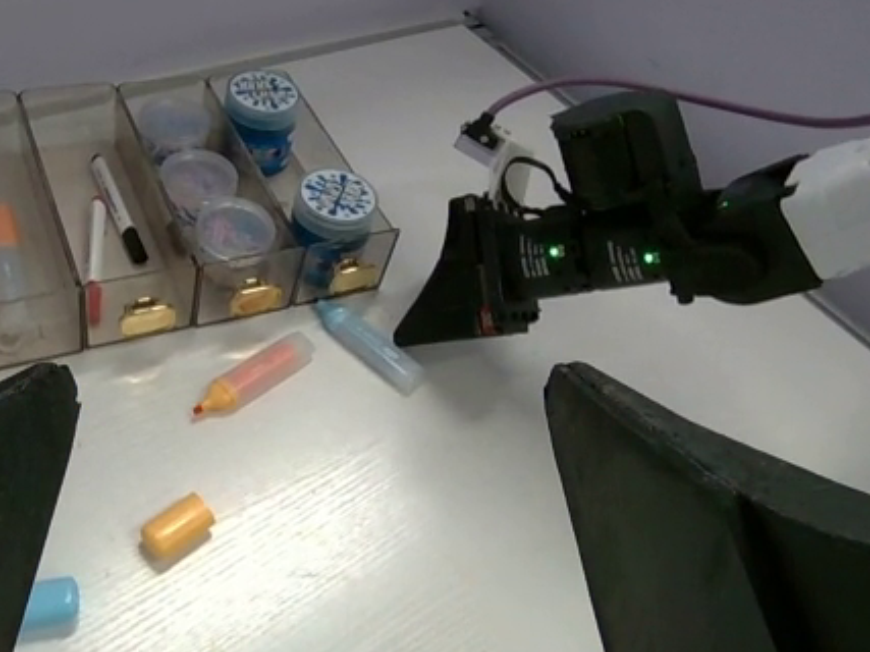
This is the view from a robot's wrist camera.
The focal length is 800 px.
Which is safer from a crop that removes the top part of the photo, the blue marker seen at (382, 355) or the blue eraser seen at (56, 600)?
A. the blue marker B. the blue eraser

B. the blue eraser

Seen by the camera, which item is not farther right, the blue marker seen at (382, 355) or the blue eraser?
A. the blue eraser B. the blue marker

A. the blue eraser

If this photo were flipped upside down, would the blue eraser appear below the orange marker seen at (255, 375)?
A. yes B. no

B. no

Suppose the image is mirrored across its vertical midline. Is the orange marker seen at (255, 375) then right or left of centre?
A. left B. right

B. right

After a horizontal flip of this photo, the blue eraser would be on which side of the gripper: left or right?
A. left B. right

B. right

